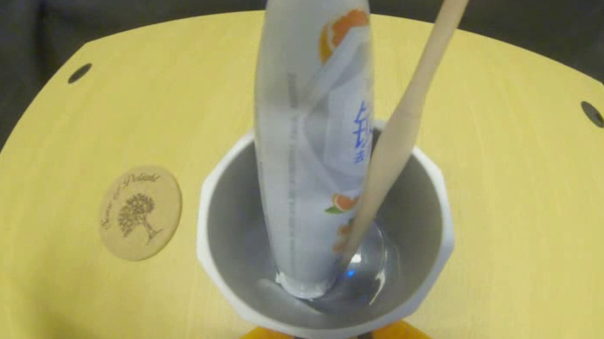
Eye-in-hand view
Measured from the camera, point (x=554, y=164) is 20.3 centimeters away.
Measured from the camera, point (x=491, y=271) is 16.1 centimeters away.
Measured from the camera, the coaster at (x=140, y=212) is 21.0 centimeters away.
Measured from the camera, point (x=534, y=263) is 15.7 centimeters away.
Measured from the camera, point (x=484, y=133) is 22.6 centimeters away.
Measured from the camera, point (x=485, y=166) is 20.7 centimeters away.
